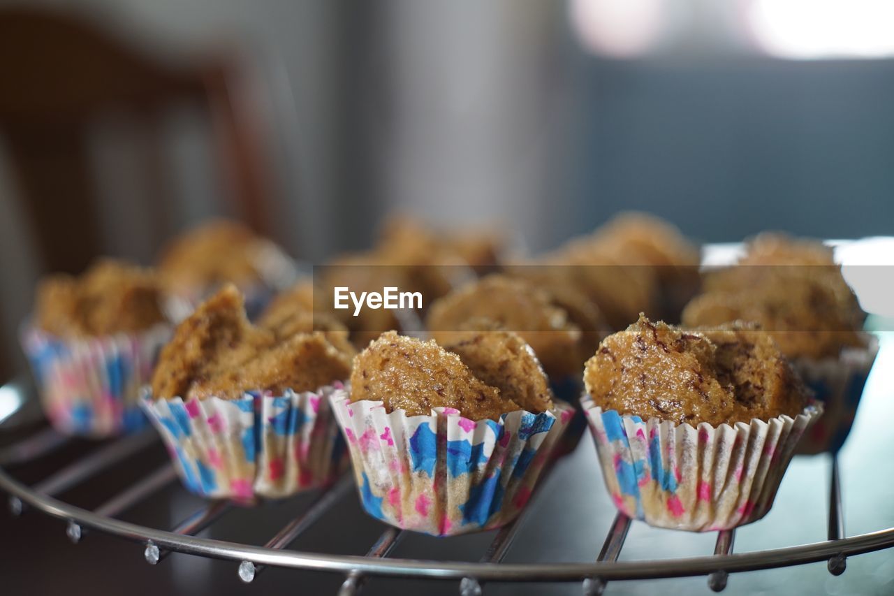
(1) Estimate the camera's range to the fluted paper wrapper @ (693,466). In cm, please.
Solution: Approximately 29.3 cm
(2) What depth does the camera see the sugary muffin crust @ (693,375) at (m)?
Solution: Approximately 0.286 m
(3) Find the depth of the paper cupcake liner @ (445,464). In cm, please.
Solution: Approximately 29.3 cm
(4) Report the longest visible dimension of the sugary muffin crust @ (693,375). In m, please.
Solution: Approximately 0.047 m
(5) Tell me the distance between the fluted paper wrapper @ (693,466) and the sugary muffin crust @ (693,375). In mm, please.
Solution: Approximately 22 mm
